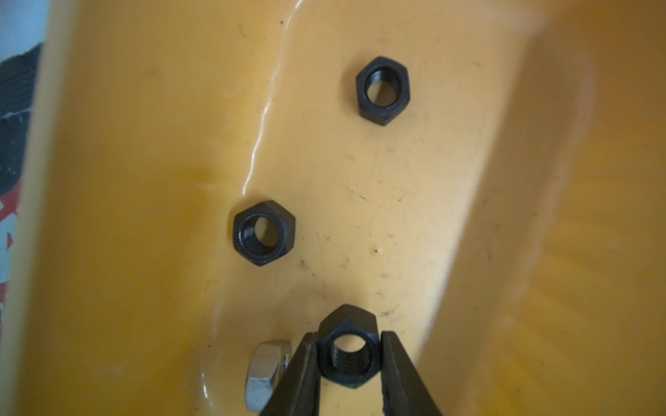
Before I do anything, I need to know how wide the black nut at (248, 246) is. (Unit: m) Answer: 0.028 m
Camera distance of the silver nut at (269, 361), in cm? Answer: 9.6 cm
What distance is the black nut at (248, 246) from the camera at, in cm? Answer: 10.3 cm
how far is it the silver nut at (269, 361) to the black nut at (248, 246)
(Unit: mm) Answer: 46 mm
